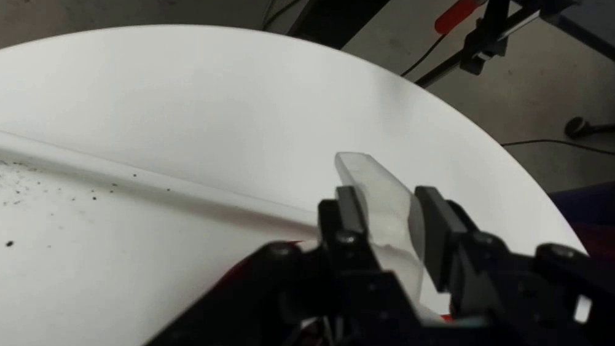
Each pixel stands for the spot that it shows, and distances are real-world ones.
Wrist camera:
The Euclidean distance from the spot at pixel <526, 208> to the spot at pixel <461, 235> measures 38.6 cm.
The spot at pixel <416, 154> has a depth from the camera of 44.5 cm.
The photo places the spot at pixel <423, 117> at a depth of 45.5 cm.
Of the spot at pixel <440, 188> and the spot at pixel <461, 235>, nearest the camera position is the spot at pixel <461, 235>.
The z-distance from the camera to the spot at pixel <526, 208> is 47.4 cm.
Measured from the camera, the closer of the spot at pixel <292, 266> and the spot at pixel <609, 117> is the spot at pixel <292, 266>.
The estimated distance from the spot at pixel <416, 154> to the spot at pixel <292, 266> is 34.7 cm.
